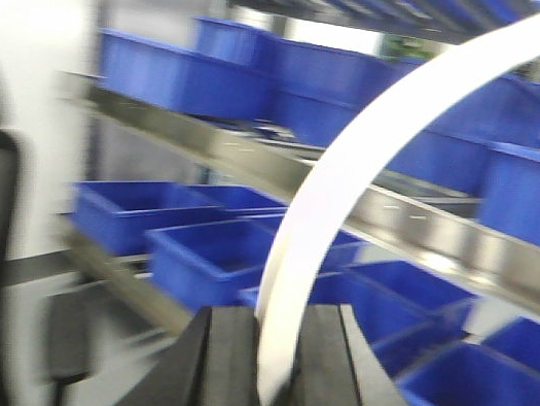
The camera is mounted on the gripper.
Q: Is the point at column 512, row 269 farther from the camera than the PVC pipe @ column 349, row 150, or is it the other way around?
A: point at column 512, row 269
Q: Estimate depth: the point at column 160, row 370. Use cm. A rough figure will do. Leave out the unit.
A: 9
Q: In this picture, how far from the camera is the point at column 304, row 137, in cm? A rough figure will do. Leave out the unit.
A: 161
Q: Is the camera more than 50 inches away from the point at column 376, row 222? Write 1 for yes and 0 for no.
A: 0
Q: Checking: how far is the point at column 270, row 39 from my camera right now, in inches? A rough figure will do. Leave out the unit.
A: 73
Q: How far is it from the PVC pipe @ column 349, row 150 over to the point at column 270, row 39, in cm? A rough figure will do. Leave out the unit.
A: 184
